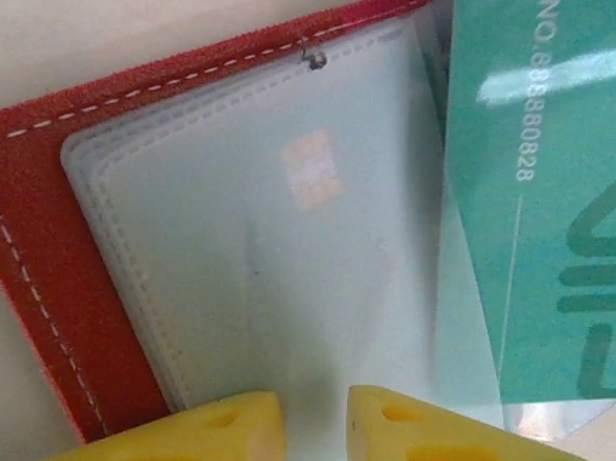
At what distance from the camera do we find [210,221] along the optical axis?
0.077 m

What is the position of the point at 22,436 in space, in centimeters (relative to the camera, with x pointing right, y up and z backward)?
(-4.2, -3.0, -8.2)

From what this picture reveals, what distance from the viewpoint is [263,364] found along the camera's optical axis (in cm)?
8.9

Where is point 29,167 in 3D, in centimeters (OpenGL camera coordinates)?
(-3.4, 0.8, -6.8)

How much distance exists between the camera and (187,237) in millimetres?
76

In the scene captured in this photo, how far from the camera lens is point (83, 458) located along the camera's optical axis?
0.223ft

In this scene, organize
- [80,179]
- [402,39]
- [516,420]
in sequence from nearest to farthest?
1. [80,179]
2. [402,39]
3. [516,420]

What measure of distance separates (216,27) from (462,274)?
0.192 ft

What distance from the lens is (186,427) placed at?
0.077 metres

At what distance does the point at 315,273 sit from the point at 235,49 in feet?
0.119

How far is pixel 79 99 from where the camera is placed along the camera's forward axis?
0.230ft

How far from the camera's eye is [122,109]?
0.072 m

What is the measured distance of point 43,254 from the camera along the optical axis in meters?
0.070

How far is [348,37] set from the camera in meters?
0.084

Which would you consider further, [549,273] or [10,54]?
[549,273]

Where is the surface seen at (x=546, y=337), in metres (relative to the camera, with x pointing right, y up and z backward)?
(0.043, -0.019, -0.103)

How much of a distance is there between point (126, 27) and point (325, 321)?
0.178ft

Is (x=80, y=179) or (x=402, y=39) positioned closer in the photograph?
(x=80, y=179)

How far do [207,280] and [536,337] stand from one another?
0.202 ft

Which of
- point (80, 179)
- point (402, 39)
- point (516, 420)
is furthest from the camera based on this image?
point (516, 420)

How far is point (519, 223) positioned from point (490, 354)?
1.13 inches

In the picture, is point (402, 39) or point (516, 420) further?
point (516, 420)
